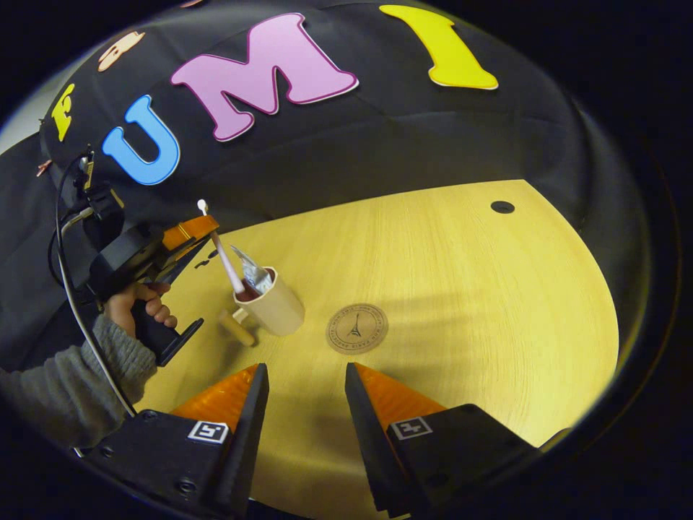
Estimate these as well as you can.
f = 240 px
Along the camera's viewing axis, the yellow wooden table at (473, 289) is 28.0cm out.
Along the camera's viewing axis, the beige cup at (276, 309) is 30.0cm out.
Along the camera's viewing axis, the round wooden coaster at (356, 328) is 29.8cm out.
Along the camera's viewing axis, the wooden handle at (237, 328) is 29.7cm out.
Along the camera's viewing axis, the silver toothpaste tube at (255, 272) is 30.2cm out.
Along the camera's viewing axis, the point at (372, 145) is 45.9cm out.
